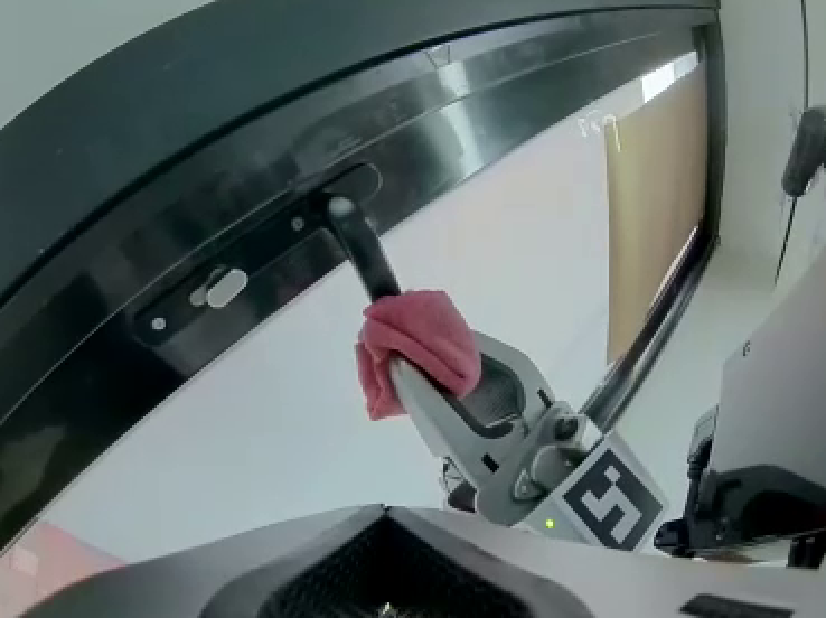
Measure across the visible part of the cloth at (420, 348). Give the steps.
True span ≈ 8.0 cm
Opposite edges: (357, 364), (472, 336)
Span in the image = √((472 - 357)² + (364 - 336)²) = 118 px
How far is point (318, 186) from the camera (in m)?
0.203
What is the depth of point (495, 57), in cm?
23.0
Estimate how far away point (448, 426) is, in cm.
20.2
